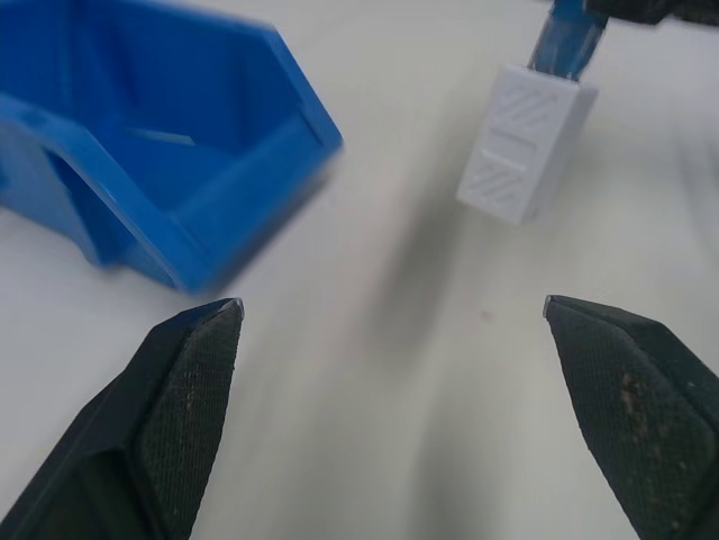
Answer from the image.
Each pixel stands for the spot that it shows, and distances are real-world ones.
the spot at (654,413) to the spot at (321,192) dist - 22.1 centimeters.
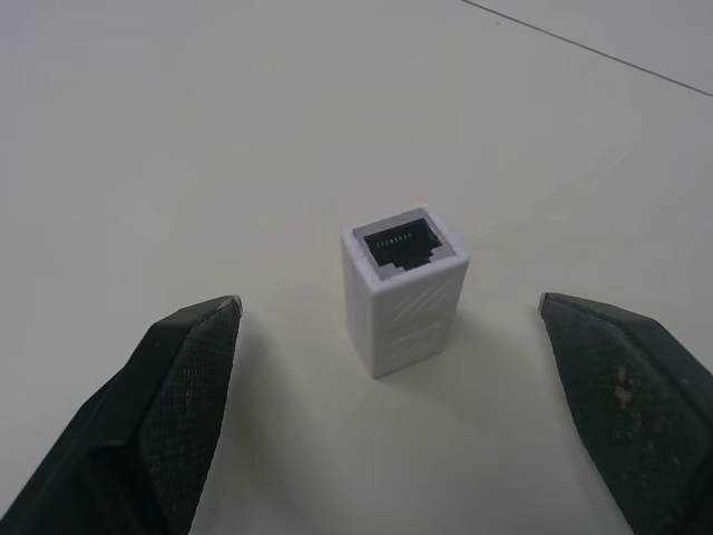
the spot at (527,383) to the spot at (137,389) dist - 7.9 centimeters.
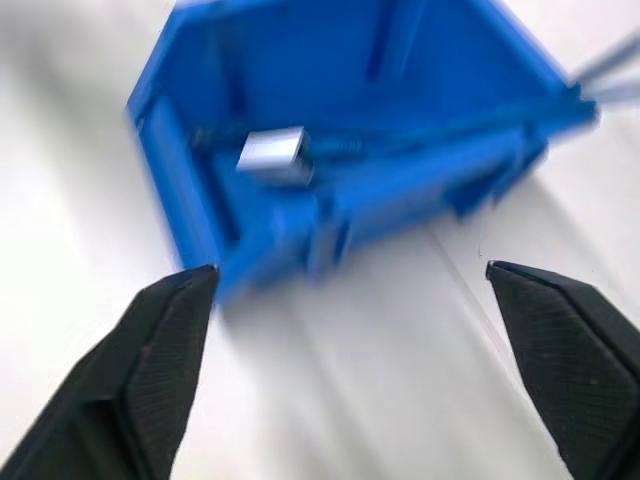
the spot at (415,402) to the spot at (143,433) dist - 15.5 centimeters.
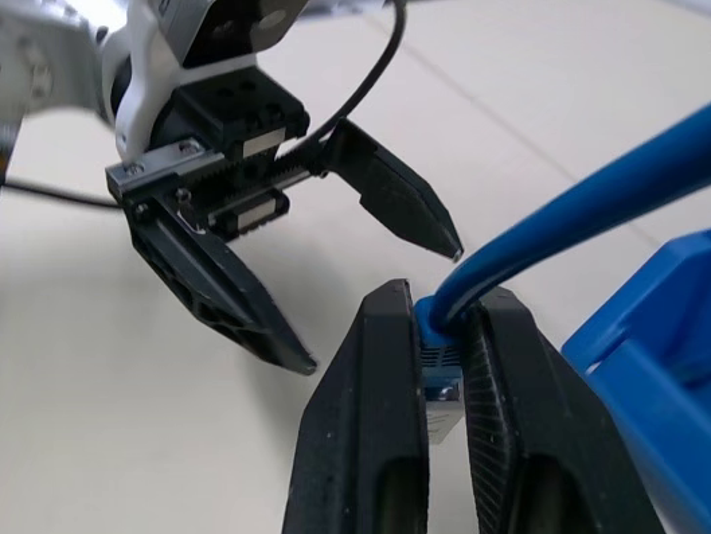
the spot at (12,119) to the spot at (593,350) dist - 26.3 centimeters.
